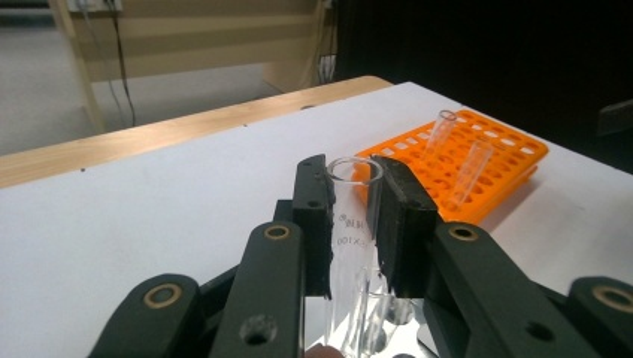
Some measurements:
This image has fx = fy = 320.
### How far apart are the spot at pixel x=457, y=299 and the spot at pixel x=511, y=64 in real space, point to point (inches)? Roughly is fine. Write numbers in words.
forty-nine inches

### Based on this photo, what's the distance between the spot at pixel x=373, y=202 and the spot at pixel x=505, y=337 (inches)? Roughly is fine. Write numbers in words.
two inches

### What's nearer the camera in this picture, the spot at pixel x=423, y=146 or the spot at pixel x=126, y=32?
the spot at pixel x=423, y=146

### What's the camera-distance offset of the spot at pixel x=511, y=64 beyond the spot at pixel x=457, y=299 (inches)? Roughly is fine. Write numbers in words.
thirty-nine inches

